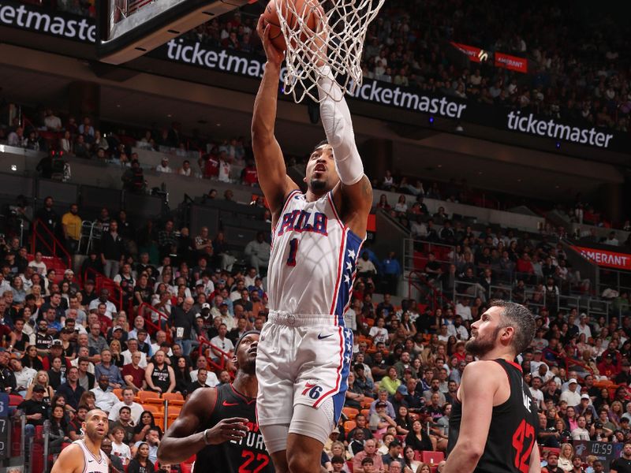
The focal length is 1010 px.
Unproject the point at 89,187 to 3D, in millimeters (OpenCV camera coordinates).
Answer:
(-4080, -890, 18219)

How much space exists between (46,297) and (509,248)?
1208 centimetres

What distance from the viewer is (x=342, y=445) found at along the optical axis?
11.9 m

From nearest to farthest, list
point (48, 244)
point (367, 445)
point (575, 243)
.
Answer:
point (367, 445) → point (48, 244) → point (575, 243)

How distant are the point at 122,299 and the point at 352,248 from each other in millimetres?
11108

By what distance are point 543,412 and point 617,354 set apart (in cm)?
483

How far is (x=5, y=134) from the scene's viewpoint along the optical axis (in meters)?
18.8

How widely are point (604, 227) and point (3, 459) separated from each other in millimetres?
20506

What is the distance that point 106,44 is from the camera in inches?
217

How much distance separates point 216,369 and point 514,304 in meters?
9.67

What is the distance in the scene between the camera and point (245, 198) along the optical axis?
2139cm

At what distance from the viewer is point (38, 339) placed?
12.3 metres

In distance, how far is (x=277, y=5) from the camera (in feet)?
14.9

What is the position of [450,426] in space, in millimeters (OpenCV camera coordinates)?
(595, 834, 4438)

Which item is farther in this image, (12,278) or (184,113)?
(184,113)

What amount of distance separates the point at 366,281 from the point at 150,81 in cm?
676

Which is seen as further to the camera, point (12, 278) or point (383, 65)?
point (383, 65)

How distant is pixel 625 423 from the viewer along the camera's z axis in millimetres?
16109

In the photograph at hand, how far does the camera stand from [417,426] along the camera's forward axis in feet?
43.7

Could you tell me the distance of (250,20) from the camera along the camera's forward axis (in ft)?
71.6

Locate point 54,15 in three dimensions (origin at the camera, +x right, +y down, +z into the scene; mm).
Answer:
(-4731, -4015, 18312)

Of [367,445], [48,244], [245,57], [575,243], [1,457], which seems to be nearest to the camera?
[1,457]
